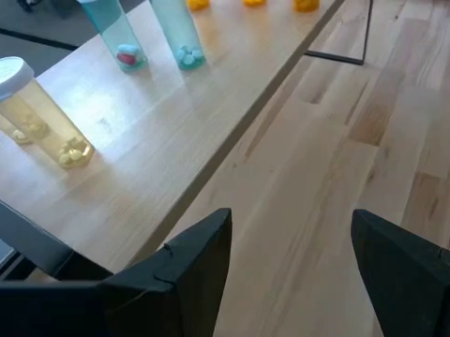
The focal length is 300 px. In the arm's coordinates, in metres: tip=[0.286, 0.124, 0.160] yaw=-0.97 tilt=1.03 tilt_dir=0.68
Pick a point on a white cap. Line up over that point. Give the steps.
White cap: at (4, 75)
Going straight down, the gripper lands at: (314, 329)
Gap right in the image: about -0.130 m
Gap up in the image: about 0.070 m
Image right, in the arm's axes = (cos(yaw), sin(yaw)) = (cos(-0.97), sin(-0.97)) = (0.565, -0.825)
Image up, in the arm's axes = (-sin(yaw), cos(yaw)) = (0.825, 0.565)
Move = gap right * image right + gap up * image up = -0.130 * (0.565, -0.825) + 0.070 * (0.825, 0.565) = (-0.016, 0.147) m
Goal = tip + move = (0.286, 0.124) + (-0.016, 0.147) = (0.270, 0.271) m
Length of the move = sqrt((-0.016)^2 + 0.147^2) = 0.148 m
Already lined up (within 0.02 m)? 0.148 >= 0.02, so no
